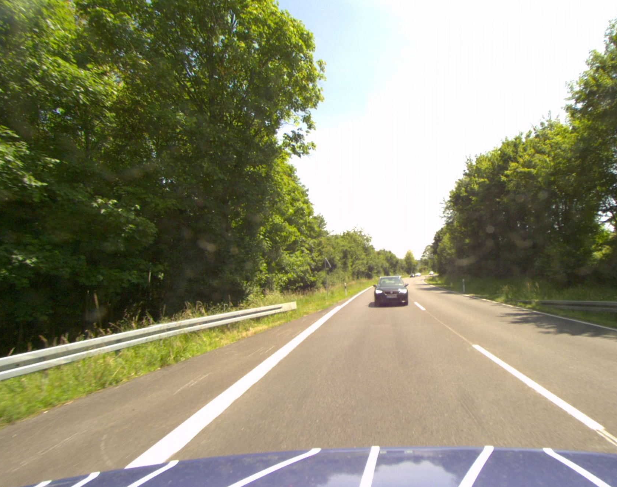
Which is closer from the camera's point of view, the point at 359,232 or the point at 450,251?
the point at 450,251

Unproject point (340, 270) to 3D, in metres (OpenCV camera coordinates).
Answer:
(4.94, 3.88, 47.17)

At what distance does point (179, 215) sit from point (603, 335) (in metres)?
15.6

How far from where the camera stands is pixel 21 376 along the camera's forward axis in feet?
18.8

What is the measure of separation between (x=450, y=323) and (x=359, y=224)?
6800cm

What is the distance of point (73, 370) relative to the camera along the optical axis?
6276 mm

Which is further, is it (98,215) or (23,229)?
(23,229)

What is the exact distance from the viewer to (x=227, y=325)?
10449 mm

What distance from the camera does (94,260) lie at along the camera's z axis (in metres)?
12.0

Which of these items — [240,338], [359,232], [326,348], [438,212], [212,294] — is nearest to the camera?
[326,348]

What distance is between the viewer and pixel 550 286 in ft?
58.9

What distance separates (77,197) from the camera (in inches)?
429

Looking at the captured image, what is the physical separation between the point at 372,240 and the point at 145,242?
66055mm

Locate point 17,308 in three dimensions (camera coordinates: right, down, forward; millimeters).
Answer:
(-7959, 1930, 11249)

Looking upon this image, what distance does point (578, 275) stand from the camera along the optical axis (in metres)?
15.8

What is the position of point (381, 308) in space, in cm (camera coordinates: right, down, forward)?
(413, 355, 1790)

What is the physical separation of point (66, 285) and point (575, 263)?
2288cm

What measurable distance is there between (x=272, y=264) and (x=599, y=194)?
64.5ft

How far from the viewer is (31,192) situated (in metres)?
10.8

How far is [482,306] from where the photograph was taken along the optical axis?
49.7ft

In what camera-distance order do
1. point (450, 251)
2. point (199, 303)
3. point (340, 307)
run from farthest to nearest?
point (450, 251) > point (340, 307) > point (199, 303)

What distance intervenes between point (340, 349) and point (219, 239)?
9171 millimetres

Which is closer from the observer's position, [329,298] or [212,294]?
[212,294]
